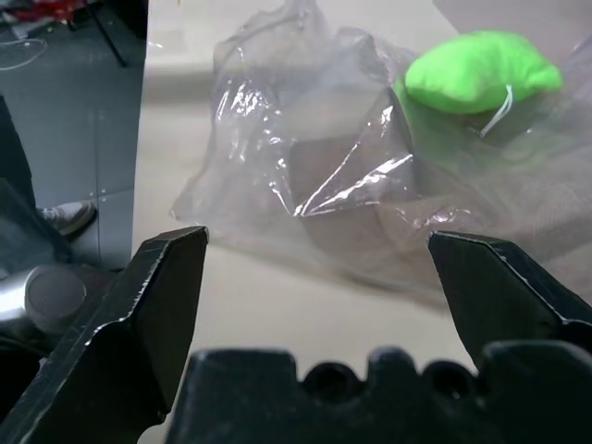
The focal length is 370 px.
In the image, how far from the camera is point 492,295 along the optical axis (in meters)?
0.073

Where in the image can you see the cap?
(347, 190)

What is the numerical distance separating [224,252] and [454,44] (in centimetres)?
21.7

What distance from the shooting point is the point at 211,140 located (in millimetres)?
332

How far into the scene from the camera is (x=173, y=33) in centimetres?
46.5

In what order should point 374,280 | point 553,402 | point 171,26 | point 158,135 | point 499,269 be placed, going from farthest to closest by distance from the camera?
1. point 171,26
2. point 158,135
3. point 374,280
4. point 499,269
5. point 553,402

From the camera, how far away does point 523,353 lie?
5.0 cm

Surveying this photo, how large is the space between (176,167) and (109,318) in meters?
0.274

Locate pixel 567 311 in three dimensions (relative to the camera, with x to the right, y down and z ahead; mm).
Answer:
(45, 15, 59)

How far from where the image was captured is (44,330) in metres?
0.325

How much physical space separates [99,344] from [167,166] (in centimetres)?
28.0

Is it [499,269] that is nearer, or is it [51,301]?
[499,269]

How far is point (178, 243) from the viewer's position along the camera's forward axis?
77 millimetres

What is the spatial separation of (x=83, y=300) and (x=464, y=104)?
0.379m

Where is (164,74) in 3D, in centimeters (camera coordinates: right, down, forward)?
(-14.6, -16.6, 40.5)

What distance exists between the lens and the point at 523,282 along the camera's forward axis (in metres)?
0.065

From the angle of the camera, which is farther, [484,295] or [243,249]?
[243,249]

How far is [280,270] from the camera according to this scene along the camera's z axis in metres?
0.250
